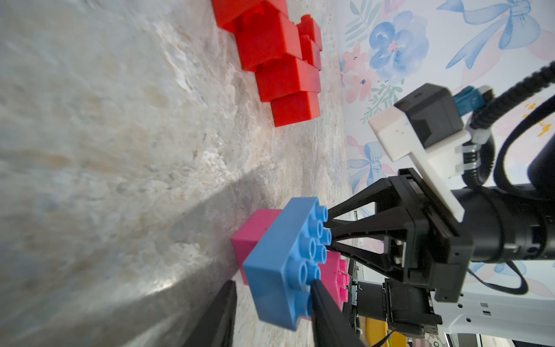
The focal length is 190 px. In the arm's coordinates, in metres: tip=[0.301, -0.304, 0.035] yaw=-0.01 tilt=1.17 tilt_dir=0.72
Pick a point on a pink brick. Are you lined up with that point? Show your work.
Pink brick: pixel (255, 231)
Spot straight below the gripper: (235, 279)
Gap right in the image ≈ 0.003 m
Gap up in the image ≈ 0.024 m
Image right, in the arm's axes = (cos(yaw), sin(yaw)) = (cos(-0.01), sin(-0.01)) = (1.000, -0.010)
Image up, in the arm's axes = (-sin(yaw), cos(yaw)) = (0.010, 1.000)
Move = gap right · image right + gap up · image up = 0.003 · (1.000, -0.010) + 0.024 · (0.010, 1.000) = (0.003, 0.024) m
Goal = tip + move = (0.301, -0.304) + (0.003, 0.024) = (0.304, -0.280) m
Distance to move = √(0.003² + 0.024²) = 0.024 m
Lined up (within 0.02 m)? 0.024 ≥ 0.02, so no
